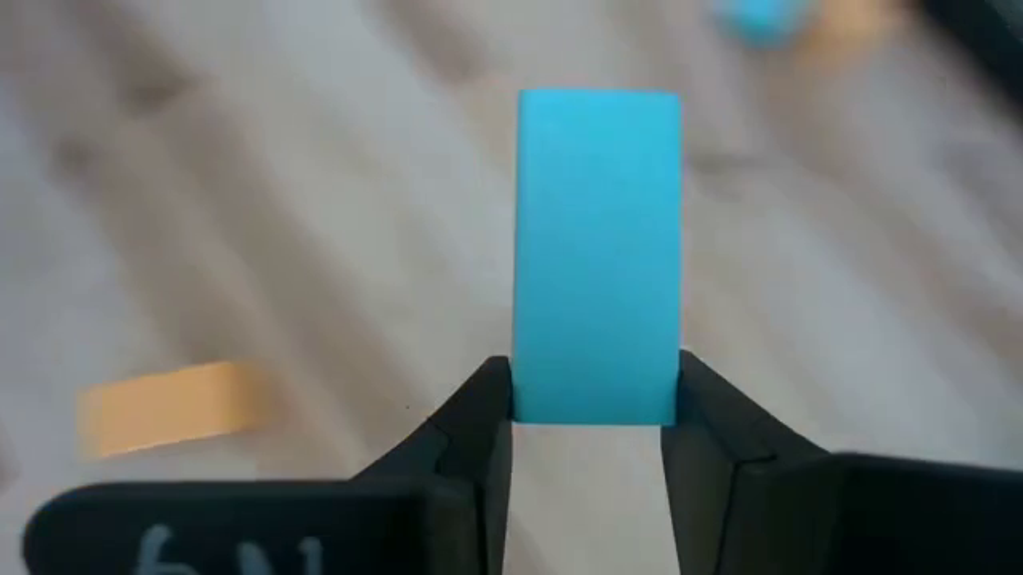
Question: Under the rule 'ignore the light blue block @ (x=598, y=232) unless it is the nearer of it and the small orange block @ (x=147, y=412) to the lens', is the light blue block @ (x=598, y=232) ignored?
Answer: no

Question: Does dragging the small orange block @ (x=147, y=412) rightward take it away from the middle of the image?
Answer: no

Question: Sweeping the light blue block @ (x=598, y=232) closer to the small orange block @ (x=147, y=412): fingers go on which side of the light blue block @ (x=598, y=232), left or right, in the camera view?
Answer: right

